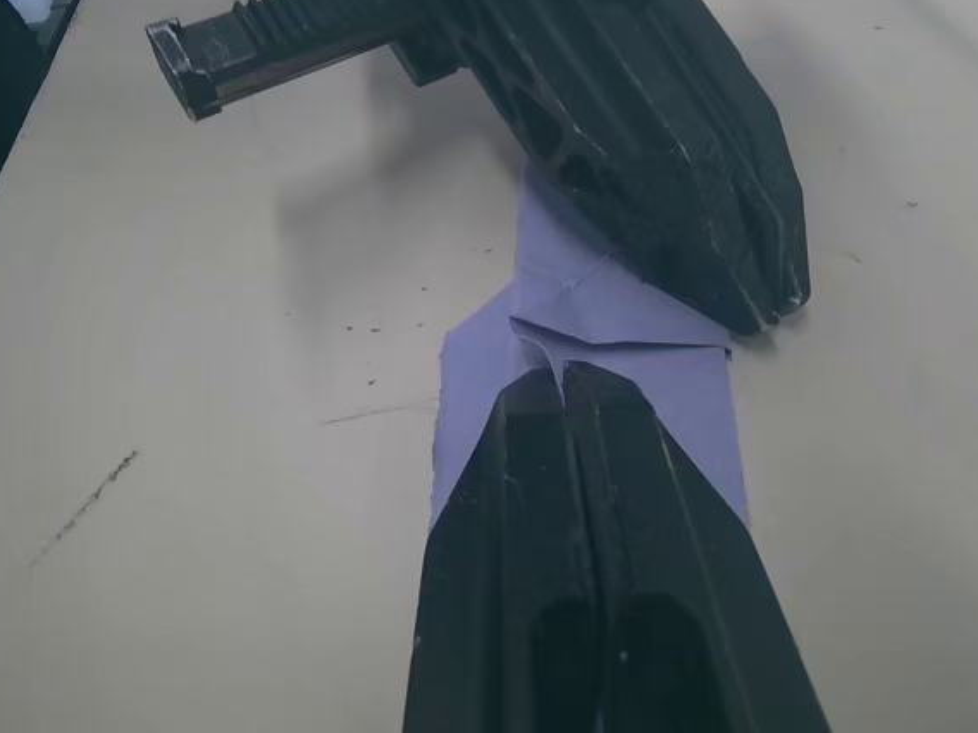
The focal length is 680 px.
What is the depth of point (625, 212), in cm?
10.4
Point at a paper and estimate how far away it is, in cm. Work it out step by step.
Pixel: (570, 307)
Edge pixels: (444, 347), (728, 344)
Apparent size = sqrt((728 - 444)**2 + (347 - 344)**2) = 284 px
Real size ~ 4.5 cm
Distance from the camera = focal length * real size / apparent size = 680 * 4.5 / 284 = 10.8 cm
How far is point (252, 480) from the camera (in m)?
0.100
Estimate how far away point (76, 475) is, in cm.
10.3
